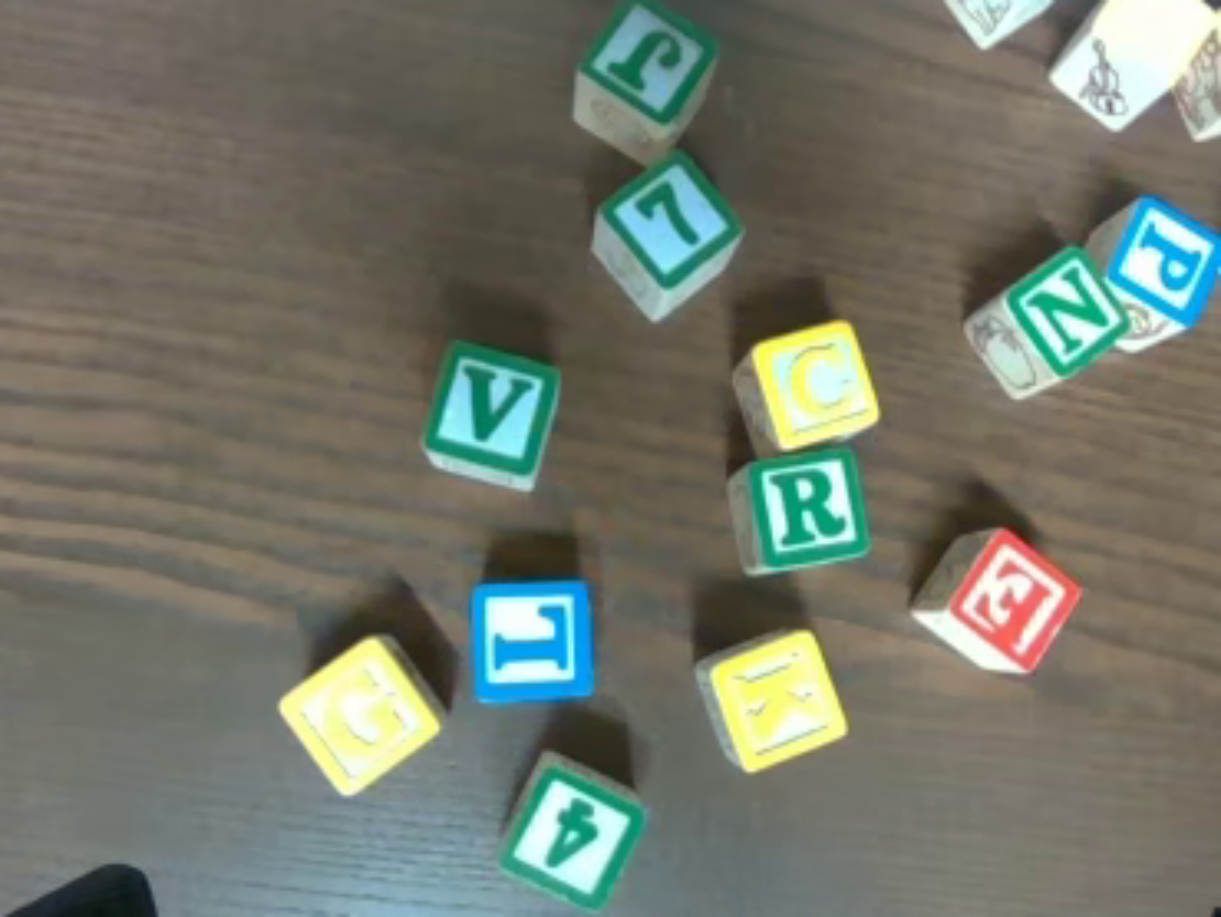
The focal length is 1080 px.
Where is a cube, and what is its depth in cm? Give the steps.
Position in the image: (361, 714)
Edge pixels: (311, 751), (418, 674)
Span in pixels = √((418 - 311)² + (751 - 674)²) = 132 px
Actual span ≈ 3.3 cm
Distance = focal length × actual span / span in pixels = 1080 × 3.3 / 132 = 27.0 cm
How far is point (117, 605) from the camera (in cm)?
29.3
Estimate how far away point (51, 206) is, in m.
0.299
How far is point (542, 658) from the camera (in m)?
0.277
